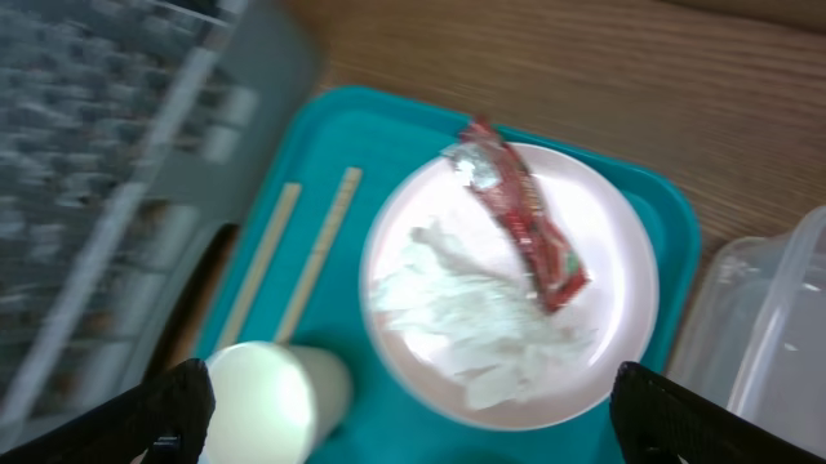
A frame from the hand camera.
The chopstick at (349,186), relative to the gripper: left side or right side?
left
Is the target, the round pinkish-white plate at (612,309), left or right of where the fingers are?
right
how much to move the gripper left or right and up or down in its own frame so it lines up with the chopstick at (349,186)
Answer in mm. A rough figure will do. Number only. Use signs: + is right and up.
[-48, -33]
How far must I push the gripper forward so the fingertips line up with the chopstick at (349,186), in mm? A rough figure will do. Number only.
239
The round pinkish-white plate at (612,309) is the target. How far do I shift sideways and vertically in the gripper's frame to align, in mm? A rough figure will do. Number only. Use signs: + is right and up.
[127, -84]
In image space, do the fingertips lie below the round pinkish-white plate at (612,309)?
yes
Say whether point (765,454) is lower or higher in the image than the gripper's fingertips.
lower
